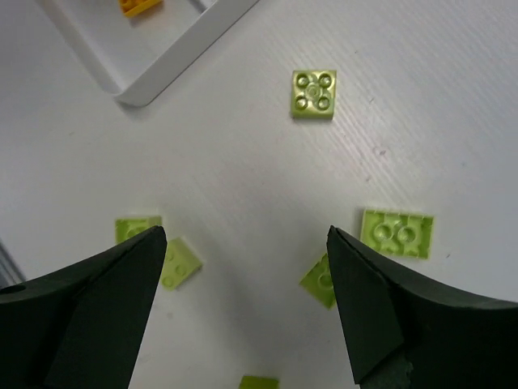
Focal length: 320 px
Query: Imagine a barrier running down the left edge of the frame. Which would be nearer to it sideways, the pale green square brick @ (128,227) or the small lime brick @ (391,232)?
Options: the pale green square brick | the small lime brick
Result: the pale green square brick
Query: If a cover slid in from the right edge of the image, would the pale green square brick @ (128,227) be hidden before or after the small lime brick @ (391,232)?
Options: after | before
Result: after
